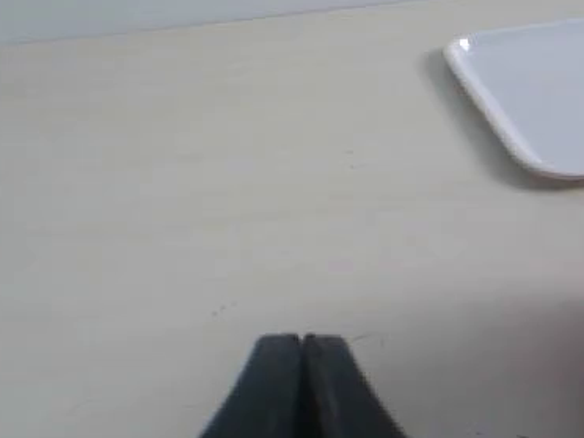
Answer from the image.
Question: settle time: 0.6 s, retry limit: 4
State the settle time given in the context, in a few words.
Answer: 0.6 s

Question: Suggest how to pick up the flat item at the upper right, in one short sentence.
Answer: Grip it by its raised rim and lift it slowly, keeping it level.

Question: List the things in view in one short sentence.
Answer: A white tray with a raised rim sits on a pale wooden-looking surface, with dark gripper fingers at the bottom edge.

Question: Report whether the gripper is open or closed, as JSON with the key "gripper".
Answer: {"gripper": "closed"}

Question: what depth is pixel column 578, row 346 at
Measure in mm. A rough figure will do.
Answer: roughly 340 mm

